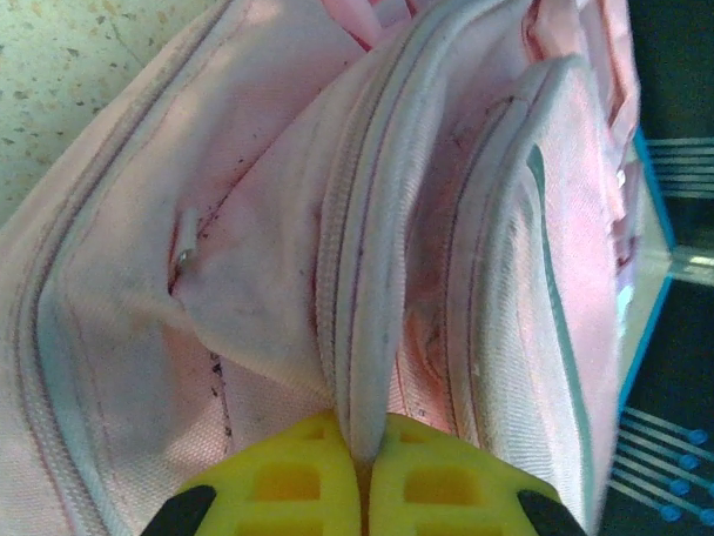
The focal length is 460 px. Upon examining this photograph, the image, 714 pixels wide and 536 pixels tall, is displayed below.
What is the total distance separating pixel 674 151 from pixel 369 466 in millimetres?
627

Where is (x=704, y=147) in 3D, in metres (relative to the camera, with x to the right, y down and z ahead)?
(0.397, -0.138, 0.517)

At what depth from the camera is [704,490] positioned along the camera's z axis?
601mm

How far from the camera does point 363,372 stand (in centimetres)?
7.2

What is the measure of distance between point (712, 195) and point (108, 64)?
684 mm

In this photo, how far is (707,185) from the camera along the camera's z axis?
568 millimetres

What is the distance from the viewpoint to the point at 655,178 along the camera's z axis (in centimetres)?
59.6

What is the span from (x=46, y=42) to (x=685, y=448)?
2.659 ft

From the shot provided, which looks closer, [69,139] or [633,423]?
[69,139]

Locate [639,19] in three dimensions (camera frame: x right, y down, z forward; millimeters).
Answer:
(260, -228, 416)

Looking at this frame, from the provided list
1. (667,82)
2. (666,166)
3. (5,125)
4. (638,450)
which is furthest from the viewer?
(638,450)

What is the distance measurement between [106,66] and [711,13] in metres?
0.470

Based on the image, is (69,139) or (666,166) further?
(666,166)

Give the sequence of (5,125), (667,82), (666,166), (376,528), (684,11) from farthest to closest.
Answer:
1. (666,166)
2. (667,82)
3. (684,11)
4. (5,125)
5. (376,528)

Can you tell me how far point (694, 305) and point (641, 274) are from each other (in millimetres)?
168

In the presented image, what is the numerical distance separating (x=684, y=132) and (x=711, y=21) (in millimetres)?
147

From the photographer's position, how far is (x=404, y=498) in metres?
0.062

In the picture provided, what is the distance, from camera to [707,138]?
0.503 m

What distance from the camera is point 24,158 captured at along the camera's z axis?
159 millimetres

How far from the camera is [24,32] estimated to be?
6.00 inches

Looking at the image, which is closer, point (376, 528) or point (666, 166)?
point (376, 528)

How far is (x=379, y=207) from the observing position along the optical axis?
2.99 inches

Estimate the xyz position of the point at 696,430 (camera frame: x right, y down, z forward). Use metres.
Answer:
(0.478, 0.229, 0.633)
